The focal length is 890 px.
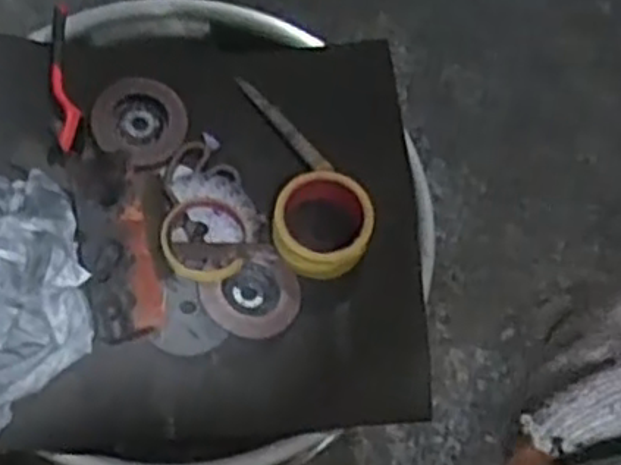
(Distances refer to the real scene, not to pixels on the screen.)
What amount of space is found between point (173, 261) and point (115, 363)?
105 millimetres

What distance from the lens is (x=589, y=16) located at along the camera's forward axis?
4.708 feet

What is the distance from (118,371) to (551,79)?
0.866 metres

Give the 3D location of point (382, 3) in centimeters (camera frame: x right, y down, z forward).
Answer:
(10.9, -35.4, 141.2)

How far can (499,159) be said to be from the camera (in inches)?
52.77

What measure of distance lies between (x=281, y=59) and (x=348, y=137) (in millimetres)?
121

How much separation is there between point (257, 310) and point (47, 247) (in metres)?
0.198

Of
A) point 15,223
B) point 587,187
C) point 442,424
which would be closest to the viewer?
point 15,223

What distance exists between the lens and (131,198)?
0.787 meters

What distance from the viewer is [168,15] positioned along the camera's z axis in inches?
36.11

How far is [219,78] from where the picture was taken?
898 mm

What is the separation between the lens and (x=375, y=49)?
2.961 ft

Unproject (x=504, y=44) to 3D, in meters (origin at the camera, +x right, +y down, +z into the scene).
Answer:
(0.288, -0.281, 1.384)

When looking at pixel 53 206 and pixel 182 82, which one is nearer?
pixel 53 206

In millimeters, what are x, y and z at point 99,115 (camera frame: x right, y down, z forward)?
(-207, -115, 864)

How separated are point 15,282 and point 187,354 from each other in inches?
6.51

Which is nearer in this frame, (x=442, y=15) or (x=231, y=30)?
(x=231, y=30)

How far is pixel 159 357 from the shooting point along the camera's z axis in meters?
0.788

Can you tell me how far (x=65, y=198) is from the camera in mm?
776

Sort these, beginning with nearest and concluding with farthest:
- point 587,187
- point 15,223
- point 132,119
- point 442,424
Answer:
point 15,223 < point 132,119 < point 442,424 < point 587,187

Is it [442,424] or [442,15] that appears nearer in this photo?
[442,424]

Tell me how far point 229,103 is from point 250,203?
107mm

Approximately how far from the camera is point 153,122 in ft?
2.827
